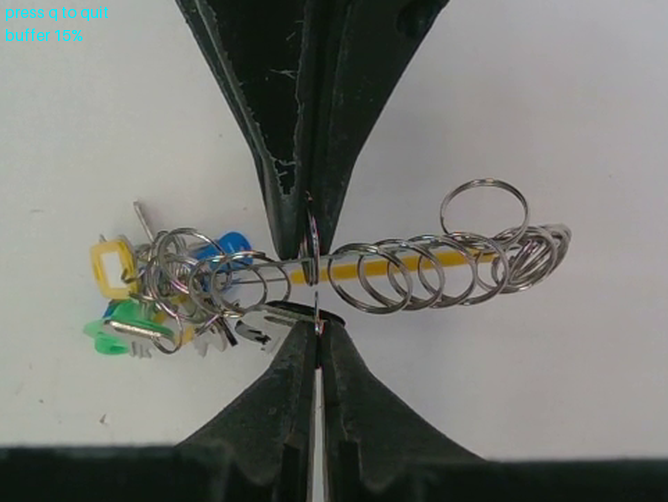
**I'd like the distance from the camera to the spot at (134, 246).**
The camera is 27 centimeters from the spot at (134, 246).

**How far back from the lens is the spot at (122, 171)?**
The spot at (122, 171) sits about 27 centimeters away.

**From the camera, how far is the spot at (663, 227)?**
Looks like 45 centimeters.

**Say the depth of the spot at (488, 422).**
Roughly 36 centimeters from the viewpoint.

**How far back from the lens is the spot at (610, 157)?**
Close to 43 centimeters.

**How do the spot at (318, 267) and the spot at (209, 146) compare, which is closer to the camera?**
The spot at (318, 267) is closer to the camera.

